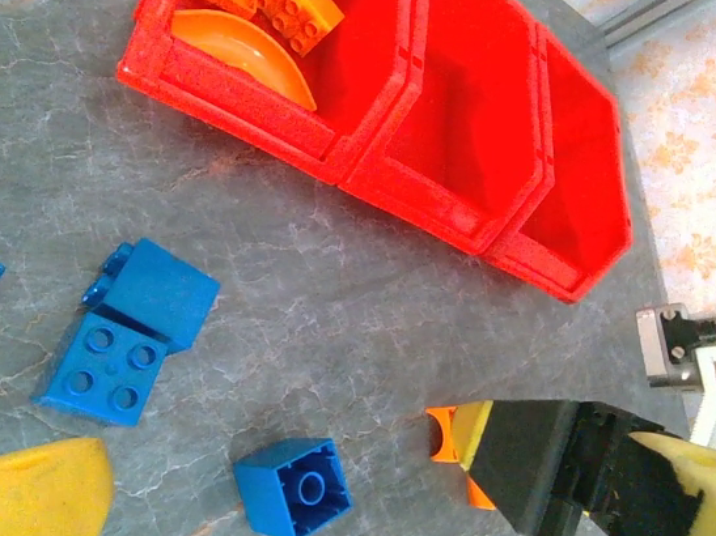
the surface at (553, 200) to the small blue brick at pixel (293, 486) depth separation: 22.6 centimetres.
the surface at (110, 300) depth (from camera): 19.2 centimetres.
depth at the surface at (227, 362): 24.8 centimetres.
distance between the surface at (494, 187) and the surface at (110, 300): 24.9 centimetres.
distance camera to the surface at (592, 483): 21.0 centimetres.
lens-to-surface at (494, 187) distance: 34.6 centimetres.
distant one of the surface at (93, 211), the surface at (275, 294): The surface at (275, 294).
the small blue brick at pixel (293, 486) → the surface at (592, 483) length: 12.3 centimetres.
